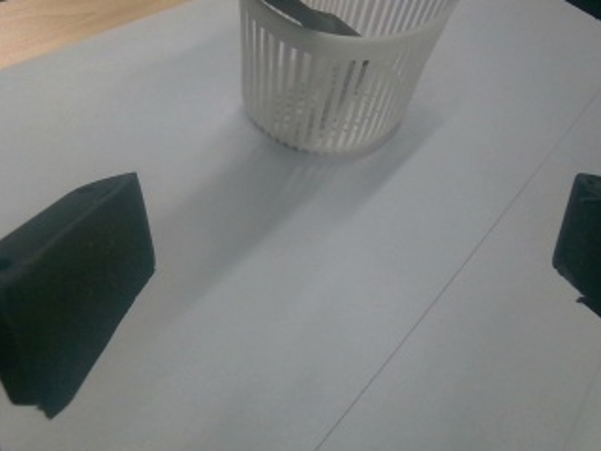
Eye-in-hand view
1. distance camera pixel 280,324
Measure in inches. Reply in plain English.
About 8.3in from the camera.
2. distance from camera to pixel 526,228 in inches? Reply in plain English.
I'd estimate 10.4in.
3. Pixel 186,98 closer than 4.6in to the lens?
No.
4. dist pixel 526,228 to pixel 186,98 in inches? Reply in plain English.
About 9.7in.
5. So which is further, pixel 111,264 or pixel 252,427? Reply in plain English.
Looks like pixel 252,427.
6. Farther one, pixel 111,222 or pixel 382,288? Reply in plain English.
Pixel 382,288, I'd say.
